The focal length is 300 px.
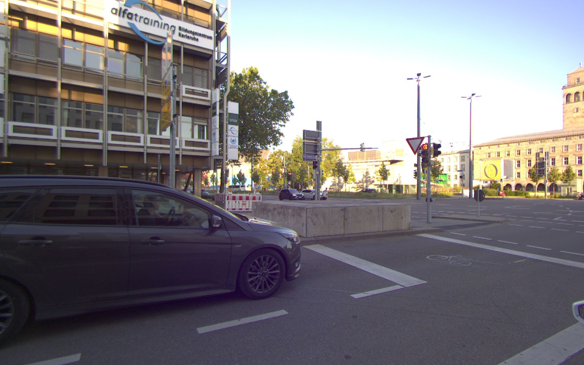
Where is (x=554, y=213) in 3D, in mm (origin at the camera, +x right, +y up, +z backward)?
(13317, -1528, -15120)

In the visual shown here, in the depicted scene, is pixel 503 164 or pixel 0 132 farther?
pixel 503 164

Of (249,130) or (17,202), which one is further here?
(249,130)

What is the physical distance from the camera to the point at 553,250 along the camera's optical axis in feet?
22.7

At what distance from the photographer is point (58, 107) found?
19.7 m

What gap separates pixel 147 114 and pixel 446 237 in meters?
24.5

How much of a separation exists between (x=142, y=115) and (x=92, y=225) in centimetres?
2180

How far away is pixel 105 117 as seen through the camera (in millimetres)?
24449

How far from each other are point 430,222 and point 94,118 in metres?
28.5

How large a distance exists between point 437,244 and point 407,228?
70.2 inches

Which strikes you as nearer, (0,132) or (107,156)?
(0,132)

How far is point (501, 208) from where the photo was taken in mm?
18820

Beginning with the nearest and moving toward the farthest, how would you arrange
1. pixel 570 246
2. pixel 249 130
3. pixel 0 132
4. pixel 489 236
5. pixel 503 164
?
pixel 570 246 → pixel 489 236 → pixel 0 132 → pixel 249 130 → pixel 503 164

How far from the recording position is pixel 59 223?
2823 millimetres

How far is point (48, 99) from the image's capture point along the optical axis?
21232 mm

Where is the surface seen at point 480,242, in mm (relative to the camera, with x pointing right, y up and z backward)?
(4850, -1481, -7703)

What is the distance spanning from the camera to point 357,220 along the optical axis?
8451 millimetres

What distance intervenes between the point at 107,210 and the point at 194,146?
72.7ft

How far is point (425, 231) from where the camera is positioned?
9298 millimetres

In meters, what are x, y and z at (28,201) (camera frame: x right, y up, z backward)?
(-2.42, -0.17, -2.79)

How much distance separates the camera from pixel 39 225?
9.16 feet

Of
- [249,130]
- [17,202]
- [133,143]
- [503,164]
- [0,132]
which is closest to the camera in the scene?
[17,202]

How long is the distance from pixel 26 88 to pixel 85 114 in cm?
620
